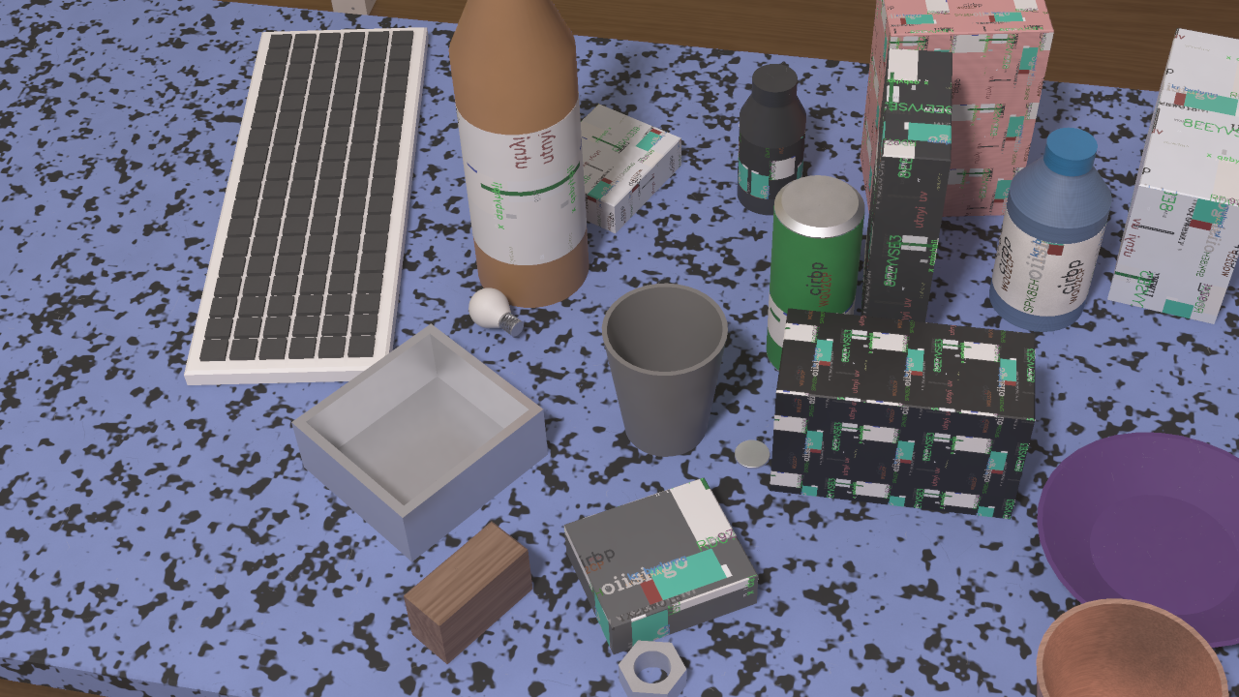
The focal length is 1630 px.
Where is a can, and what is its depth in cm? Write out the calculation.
Position in the image: (813, 252)
Opposite edges: (771, 271), (857, 276)
Size in pixels = √((857 − 771)² + (276 − 271)²) = 86 px
Actual size ≈ 5.1 cm
Distance from the camera = focal length × actual size / size in pixels = 1630 × 5.1 / 86 = 96.7 cm
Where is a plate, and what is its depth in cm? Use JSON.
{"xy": [1149, 528], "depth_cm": 94.7}
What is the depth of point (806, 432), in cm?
93.1
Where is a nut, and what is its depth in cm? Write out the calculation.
Position in the image: (652, 658)
Opposite edges: (619, 668), (685, 668)
Size in pixels = 685 − 619 = 66 px
Actual size ≈ 3.6 cm
Distance from the camera = focal length × actual size / size in pixels = 1630 × 3.6 / 66 = 88.9 cm
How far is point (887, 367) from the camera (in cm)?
91.9
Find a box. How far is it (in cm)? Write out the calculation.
Position in the image: (903, 412)
Opposite edges: (776, 400), (1033, 427)
Size in pixels = √((1033 − 776)² + (427 − 400)²) = 258 px
Actual size ≈ 14.2 cm
Distance from the camera = focal length × actual size / size in pixels = 1630 × 14.2 / 258 = 89.7 cm
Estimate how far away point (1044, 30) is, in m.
1.016
